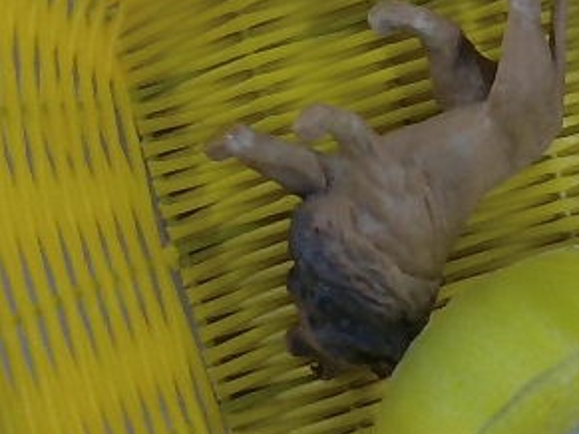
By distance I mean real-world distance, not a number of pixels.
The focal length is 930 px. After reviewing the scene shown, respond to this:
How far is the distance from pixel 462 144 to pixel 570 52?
0.157 feet

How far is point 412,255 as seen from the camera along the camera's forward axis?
213 mm

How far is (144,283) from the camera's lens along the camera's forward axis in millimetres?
246

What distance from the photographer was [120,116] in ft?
0.82

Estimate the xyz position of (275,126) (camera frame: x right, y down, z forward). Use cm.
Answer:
(-0.4, -2.4, 24.9)

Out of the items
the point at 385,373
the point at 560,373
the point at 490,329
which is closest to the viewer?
the point at 560,373

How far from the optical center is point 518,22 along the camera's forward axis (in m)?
0.21

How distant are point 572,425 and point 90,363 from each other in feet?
0.37

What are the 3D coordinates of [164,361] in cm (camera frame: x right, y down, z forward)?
(-3.2, 3.7, 24.8)

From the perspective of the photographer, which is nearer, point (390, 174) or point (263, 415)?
point (390, 174)

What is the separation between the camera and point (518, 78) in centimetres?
21.2

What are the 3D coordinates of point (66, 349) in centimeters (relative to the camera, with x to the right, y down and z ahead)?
(-5.1, 3.0, 22.4)

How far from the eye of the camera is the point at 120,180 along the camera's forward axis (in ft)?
0.81

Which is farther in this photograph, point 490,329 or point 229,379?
point 229,379

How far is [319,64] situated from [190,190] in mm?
49

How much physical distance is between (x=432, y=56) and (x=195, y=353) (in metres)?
0.10

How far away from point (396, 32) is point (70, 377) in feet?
0.39

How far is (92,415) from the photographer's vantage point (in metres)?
0.23

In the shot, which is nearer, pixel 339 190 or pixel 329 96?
pixel 339 190

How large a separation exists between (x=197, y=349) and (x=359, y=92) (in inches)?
3.26

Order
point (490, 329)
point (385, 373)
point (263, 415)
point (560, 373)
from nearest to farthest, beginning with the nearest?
point (560, 373) → point (490, 329) → point (385, 373) → point (263, 415)

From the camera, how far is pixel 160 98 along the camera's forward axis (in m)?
0.25

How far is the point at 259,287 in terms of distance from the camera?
0.26 meters
